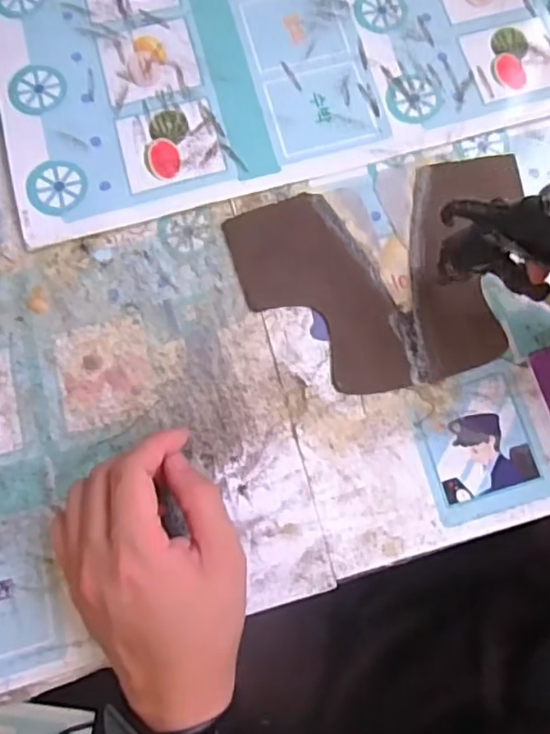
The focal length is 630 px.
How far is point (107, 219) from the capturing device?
430 millimetres

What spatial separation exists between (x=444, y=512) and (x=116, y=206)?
29.1 centimetres

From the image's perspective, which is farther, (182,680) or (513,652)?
(513,652)

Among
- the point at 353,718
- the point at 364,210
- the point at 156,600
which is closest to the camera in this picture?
the point at 156,600

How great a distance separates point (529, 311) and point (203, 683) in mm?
288

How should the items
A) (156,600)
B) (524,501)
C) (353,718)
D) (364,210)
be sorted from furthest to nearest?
(353,718) → (364,210) → (524,501) → (156,600)

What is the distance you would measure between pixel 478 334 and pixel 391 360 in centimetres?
6.0

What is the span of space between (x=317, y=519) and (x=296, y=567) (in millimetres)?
29

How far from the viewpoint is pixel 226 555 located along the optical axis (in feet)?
1.15

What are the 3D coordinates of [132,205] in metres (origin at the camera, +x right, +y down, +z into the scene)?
(-0.097, -0.112, 0.431)

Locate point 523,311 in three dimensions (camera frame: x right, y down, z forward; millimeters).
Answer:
(163, -37, 402)

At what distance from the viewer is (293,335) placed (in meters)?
0.41

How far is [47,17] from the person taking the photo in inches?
18.01

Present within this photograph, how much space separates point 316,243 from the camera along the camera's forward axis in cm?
41.5

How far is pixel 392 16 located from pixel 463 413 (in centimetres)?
29.8

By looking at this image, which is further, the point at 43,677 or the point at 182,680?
the point at 43,677

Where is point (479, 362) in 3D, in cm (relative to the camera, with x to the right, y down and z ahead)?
(13.2, -0.4, 39.7)

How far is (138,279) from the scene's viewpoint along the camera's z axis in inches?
16.67

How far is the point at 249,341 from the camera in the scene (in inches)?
16.13

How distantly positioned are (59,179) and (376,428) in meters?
0.27

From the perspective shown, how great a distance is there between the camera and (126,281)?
424mm

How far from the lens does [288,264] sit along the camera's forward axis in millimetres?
416
